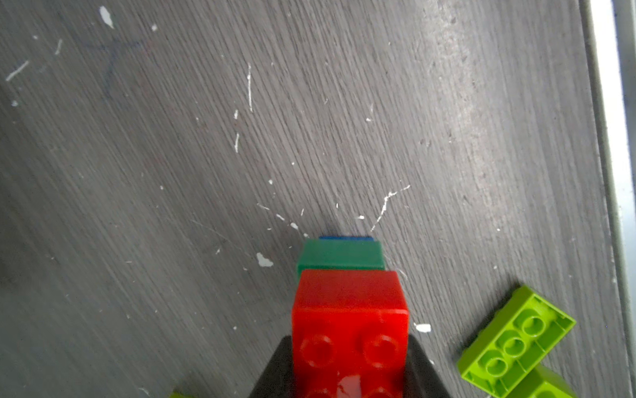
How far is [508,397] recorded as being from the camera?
155mm

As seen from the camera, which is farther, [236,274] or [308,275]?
[236,274]

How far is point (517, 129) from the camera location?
0.13m

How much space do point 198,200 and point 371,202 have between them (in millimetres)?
97

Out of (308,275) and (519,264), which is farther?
(519,264)

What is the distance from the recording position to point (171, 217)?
162mm

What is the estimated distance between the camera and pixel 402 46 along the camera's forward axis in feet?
0.42

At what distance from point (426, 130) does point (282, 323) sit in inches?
5.40

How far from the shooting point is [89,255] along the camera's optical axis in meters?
0.17

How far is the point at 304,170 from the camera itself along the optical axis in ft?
0.48

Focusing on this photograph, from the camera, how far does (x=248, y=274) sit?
0.17 metres

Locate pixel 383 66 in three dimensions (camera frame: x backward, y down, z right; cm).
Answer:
(-13.0, -6.1, 3.3)

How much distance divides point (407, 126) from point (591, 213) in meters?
0.11

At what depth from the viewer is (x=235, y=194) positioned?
6.08 inches

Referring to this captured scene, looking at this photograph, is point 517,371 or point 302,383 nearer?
point 302,383

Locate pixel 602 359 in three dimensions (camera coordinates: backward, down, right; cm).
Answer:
(-15.4, 9.7, 18.3)

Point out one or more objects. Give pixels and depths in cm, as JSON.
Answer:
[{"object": "red block", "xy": [347, 293], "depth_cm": 7.4}]

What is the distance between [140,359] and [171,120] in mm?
151
